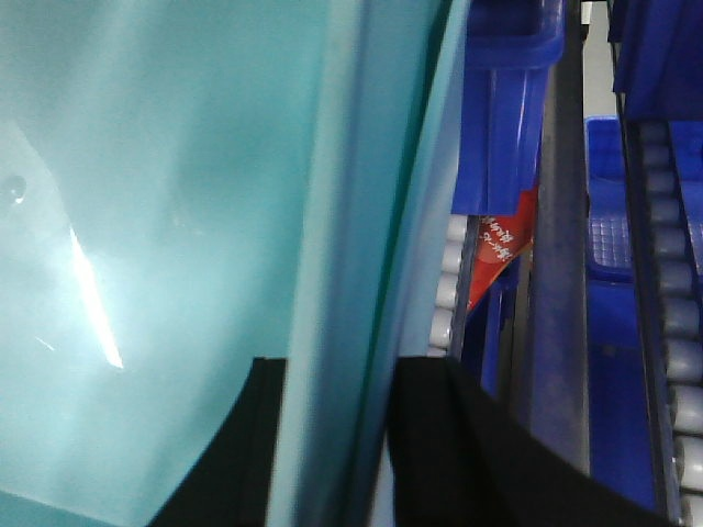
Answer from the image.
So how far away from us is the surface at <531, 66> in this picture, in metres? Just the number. 0.314
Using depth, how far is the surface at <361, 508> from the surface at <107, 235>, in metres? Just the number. 0.163
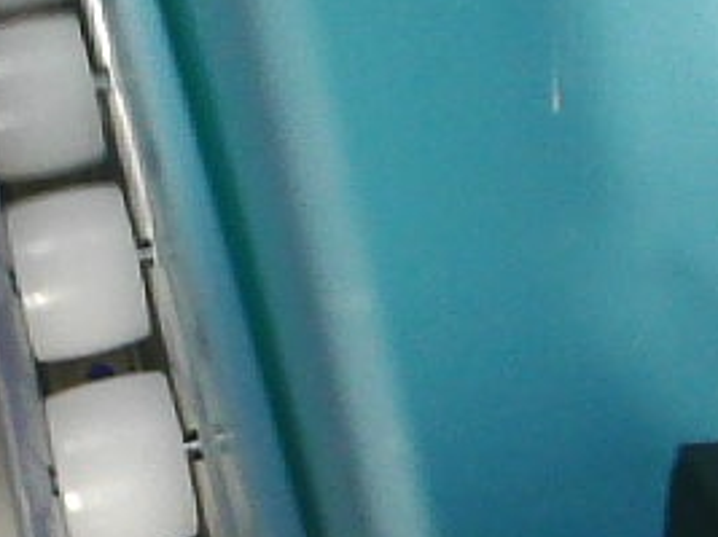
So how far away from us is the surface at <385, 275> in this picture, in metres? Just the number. 0.221
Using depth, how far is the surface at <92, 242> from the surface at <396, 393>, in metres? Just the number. 0.060
